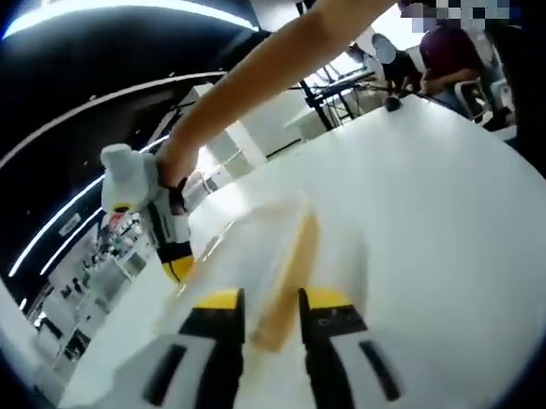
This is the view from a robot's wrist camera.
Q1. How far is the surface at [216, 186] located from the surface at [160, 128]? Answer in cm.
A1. Around 355.7 centimeters.

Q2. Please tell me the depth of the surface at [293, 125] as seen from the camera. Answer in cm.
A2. Its depth is about 218.7 centimeters.

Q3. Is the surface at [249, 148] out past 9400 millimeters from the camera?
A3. nope

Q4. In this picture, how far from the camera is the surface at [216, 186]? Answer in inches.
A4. The surface at [216, 186] sits about 117.3 inches away.

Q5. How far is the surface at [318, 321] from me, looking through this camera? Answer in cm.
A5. I'd say 7.7 centimeters.

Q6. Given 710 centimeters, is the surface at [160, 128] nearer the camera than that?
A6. yep

